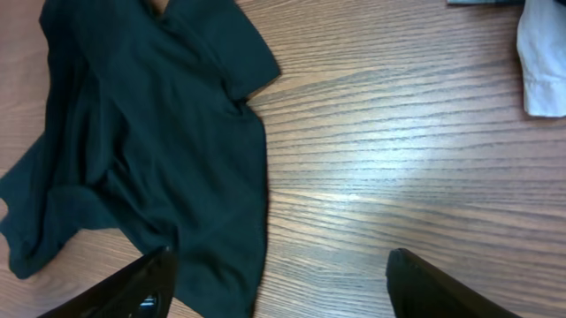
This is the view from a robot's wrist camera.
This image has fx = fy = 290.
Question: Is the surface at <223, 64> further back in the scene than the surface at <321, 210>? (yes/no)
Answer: yes

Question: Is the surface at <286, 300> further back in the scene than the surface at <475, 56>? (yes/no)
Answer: yes

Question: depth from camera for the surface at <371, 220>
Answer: The camera is separated from the surface at <371, 220> by 10.4 in.

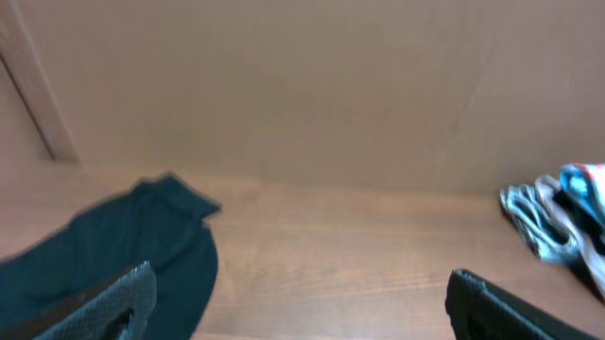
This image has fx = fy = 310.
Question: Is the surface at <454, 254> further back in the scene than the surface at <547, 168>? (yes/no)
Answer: no

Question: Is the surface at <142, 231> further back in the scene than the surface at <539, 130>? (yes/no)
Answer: no

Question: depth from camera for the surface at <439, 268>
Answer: The camera is separated from the surface at <439, 268> by 21.7 in.

